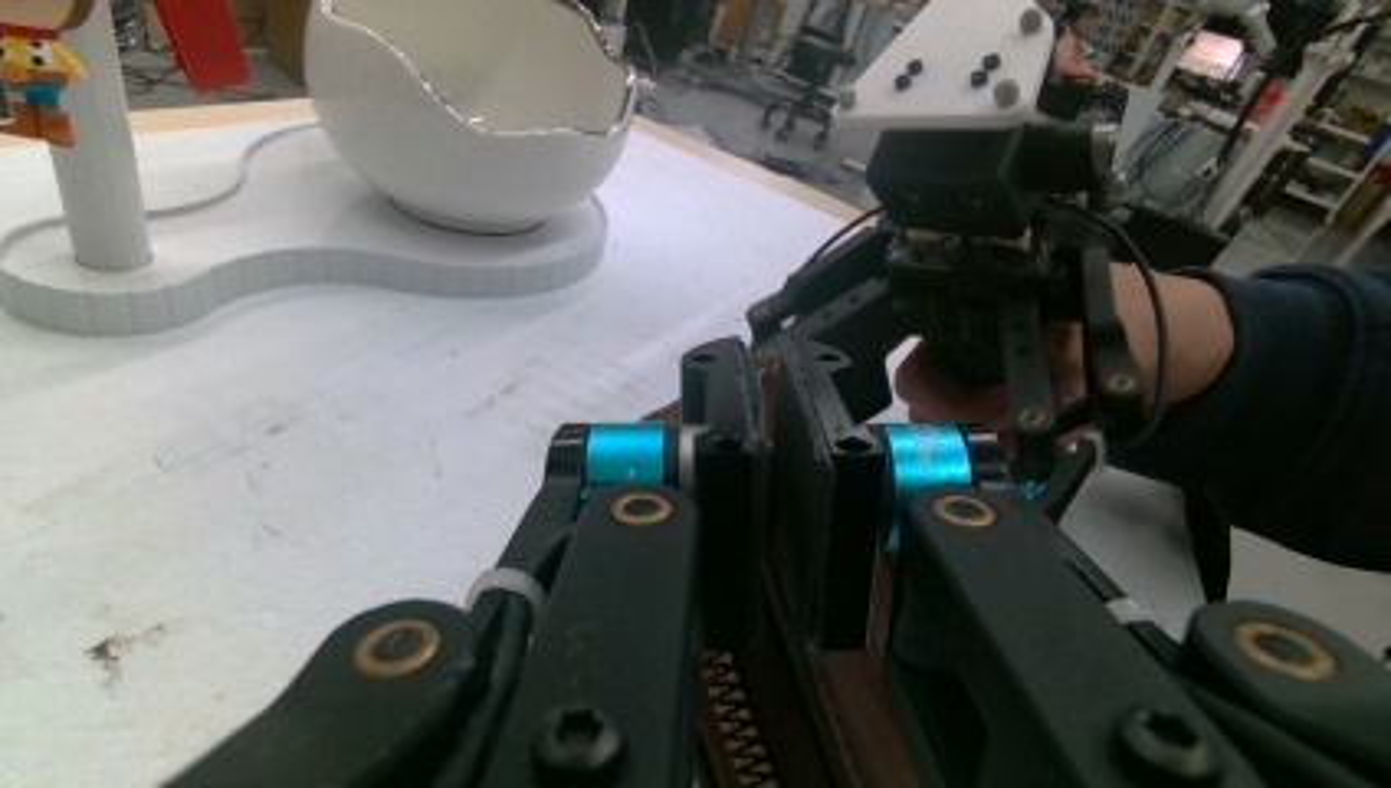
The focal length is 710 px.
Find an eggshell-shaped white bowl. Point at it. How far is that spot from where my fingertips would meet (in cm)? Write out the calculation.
Where the fingertips would meet: at (756, 441), depth ≈ 11.4 cm
Eggshell-shaped white bowl: at (470, 90), depth ≈ 37.1 cm
Ahead = object depth - fingertip depth = 37.1 - 11.4 = 25.7 cm
Right of the fingertips ≈ -12.7 cm
Down from the fingertips ≈ -16.6 cm
Straight-line distance = sqrt(ahead^2 + right^2 + down^2) = sqrt(25.7^2 + (-12.7)^2 + (-16.6)^2) = 33.1 cm
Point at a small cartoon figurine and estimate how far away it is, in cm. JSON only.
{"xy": [41, 64], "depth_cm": 17.1}
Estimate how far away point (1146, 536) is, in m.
0.299
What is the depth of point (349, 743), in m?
0.049
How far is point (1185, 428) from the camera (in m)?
0.242
